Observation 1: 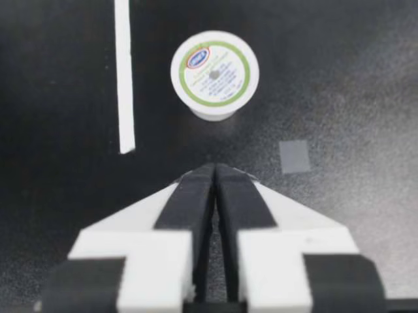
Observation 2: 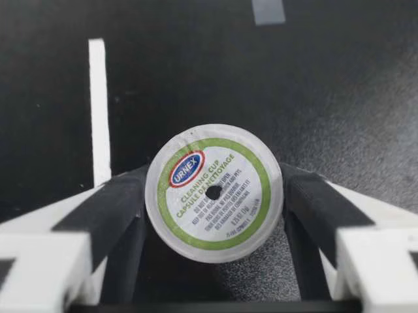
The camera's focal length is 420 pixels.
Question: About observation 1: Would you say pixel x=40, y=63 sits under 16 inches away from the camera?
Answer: yes

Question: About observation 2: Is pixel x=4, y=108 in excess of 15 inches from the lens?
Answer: no

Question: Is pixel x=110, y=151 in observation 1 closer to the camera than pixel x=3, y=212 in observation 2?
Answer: no

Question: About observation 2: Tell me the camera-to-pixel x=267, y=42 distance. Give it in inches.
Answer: 9.2

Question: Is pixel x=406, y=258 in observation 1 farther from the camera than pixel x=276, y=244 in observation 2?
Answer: yes

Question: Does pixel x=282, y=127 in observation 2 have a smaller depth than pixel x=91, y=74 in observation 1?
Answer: yes

